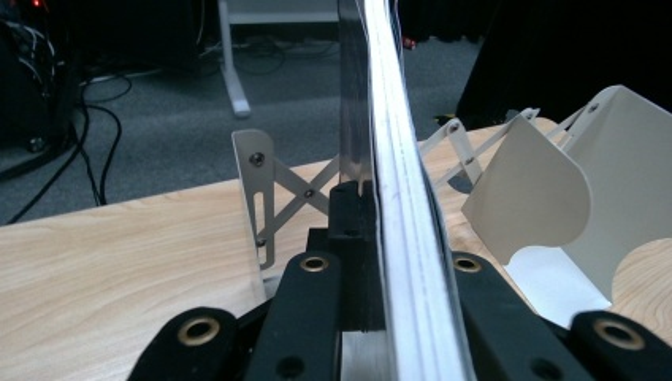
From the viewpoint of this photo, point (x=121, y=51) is 1.497 m away.
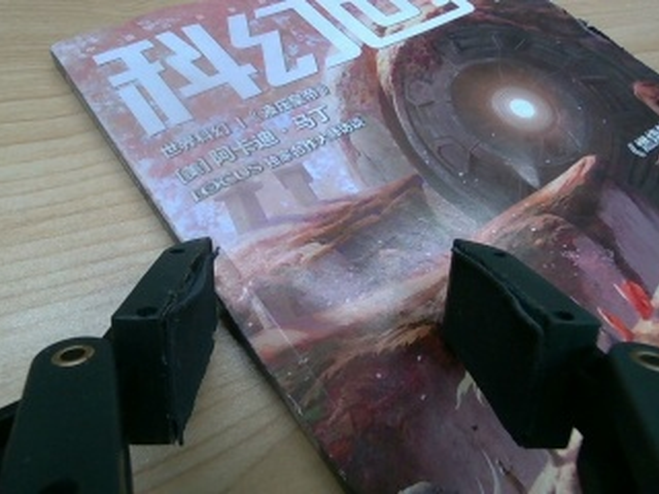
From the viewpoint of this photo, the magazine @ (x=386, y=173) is 0.128 m away.
